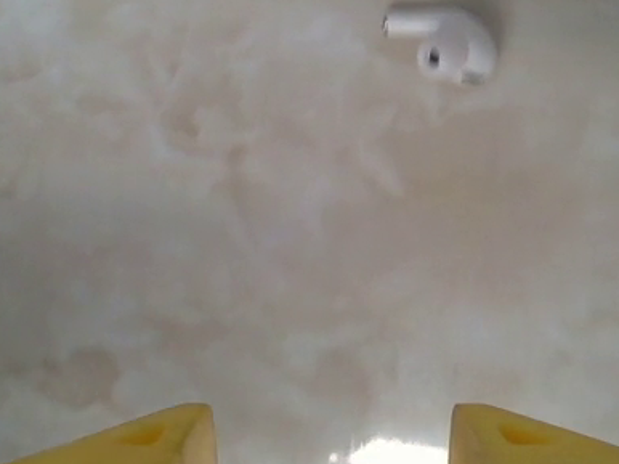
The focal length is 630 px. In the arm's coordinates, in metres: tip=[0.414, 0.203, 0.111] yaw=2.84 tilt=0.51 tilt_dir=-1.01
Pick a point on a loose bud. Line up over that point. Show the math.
Loose bud: at (445, 40)
Where the gripper would land: (461, 278)
Offset right in the image ~ -0.003 m
Offset up in the image ~ 0.065 m
Image right, in the arm's axes = (cos(yaw), sin(yaw)) = (cos(2.84), sin(2.84)) = (-0.955, 0.297)
Image up, in the arm's axes = (-sin(yaw), cos(yaw)) = (-0.297, -0.955)
Move = offset right * image right + offset up * image up = -0.003 * (-0.955, 0.297) + 0.065 * (-0.297, -0.955) = (-0.016, -0.063) m
Goal = tip + move = (0.414, 0.203) + (-0.016, -0.063) = (0.398, 0.140) m
Distance to move = sqrt((-0.016)**2 + (-0.063)**2) = 0.065 m
Lined up already (within 0.02 m)? 0.065 >= 0.02, so no
